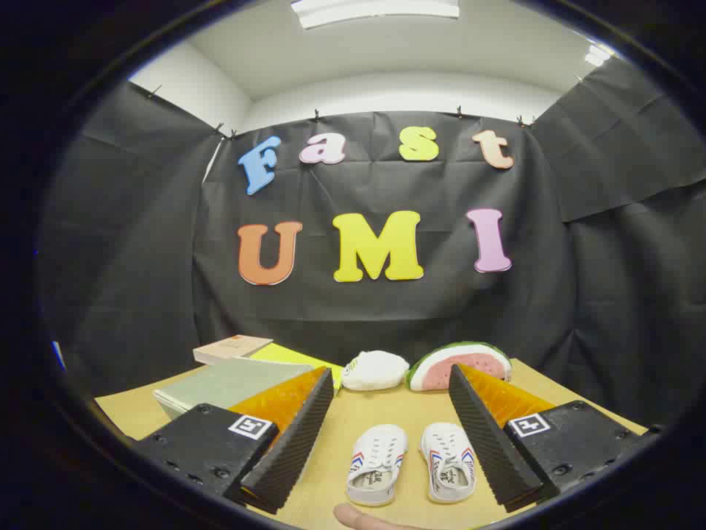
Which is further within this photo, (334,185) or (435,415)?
(334,185)

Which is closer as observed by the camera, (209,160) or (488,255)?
(488,255)

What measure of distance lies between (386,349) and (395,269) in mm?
350

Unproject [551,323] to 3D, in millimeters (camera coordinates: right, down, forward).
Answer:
(786, 272, 672)

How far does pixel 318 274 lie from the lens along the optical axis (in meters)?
0.932

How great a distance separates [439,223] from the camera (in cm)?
88.3

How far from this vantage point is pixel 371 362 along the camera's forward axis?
56.3 centimetres

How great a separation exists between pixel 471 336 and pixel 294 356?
0.655 meters

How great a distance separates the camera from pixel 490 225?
2.701ft

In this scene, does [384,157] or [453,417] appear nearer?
[453,417]

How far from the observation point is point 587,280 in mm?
575

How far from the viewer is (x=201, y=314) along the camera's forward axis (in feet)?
3.138

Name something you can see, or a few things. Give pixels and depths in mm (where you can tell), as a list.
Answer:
- watermelon-slice toy (443, 371): 499 mm
- flat grey-green storage box (226, 383)
- table (392, 412): 417 mm
- tan book (233, 347): 596 mm
- yellow sheet (293, 356): 641 mm
- white plush toy (376, 369): 546 mm

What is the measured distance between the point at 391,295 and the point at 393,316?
0.092 m

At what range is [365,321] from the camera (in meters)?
0.866

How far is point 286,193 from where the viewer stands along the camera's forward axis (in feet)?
3.335

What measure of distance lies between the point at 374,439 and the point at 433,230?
824mm

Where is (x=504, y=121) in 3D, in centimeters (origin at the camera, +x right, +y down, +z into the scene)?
(78.2, -93.9, 85.9)
